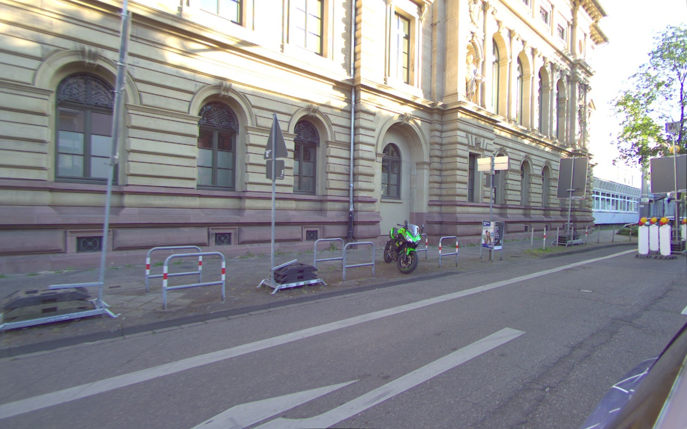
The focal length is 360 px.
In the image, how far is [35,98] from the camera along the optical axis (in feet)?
23.5

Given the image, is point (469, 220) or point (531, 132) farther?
point (531, 132)

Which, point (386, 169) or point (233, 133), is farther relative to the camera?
point (386, 169)

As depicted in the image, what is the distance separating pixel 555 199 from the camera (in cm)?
2282

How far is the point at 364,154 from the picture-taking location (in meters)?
12.6

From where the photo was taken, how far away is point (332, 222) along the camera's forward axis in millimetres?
12143

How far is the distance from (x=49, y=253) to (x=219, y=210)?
3.81 meters

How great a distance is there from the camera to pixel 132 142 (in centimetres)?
825

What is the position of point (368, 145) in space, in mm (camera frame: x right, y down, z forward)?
(1059, -2264, 12822)

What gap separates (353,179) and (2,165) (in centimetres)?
908

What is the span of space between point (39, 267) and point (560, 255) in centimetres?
1588

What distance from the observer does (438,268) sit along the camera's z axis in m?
9.08

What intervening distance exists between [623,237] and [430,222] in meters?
16.0

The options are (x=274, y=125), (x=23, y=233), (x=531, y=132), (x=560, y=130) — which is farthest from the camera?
(x=560, y=130)

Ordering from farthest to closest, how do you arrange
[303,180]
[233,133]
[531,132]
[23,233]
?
[531,132] → [303,180] → [233,133] → [23,233]

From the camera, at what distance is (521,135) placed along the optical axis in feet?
64.1

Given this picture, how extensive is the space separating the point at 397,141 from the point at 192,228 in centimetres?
907

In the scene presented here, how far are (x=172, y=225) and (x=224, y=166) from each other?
2.32 metres

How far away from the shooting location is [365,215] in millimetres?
12489

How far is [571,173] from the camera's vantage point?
17826mm

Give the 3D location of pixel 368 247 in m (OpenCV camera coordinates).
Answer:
(1.02, 1.24, 12.47)

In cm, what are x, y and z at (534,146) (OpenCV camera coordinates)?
(1132, -359, 2060)

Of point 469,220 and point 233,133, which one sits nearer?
point 233,133
